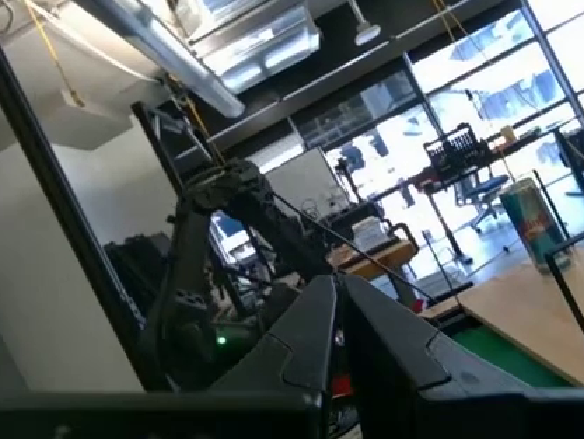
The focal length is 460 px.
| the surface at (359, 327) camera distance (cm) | 8.8 |
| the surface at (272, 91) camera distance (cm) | 451.7 |
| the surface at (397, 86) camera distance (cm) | 434.0 |
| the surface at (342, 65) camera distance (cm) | 438.2 |
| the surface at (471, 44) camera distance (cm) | 419.9 |
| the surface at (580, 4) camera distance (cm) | 391.4 |
